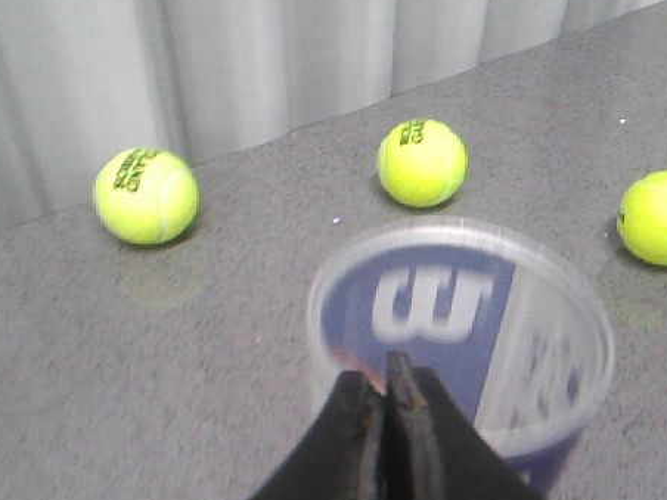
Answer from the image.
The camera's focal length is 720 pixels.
- The point at 180,196 from the point at 443,199, distance (metres)? Return JSON.
- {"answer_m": 0.193}
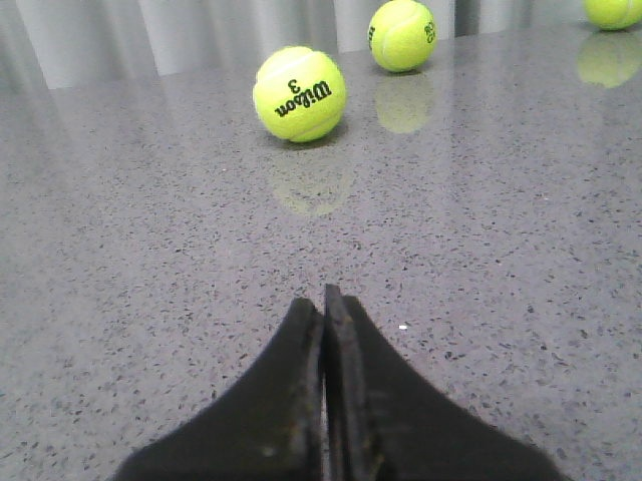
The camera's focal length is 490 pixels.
- The point at 525,152 from the point at 53,282, distance (metres)? Return JSON.
- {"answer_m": 0.280}
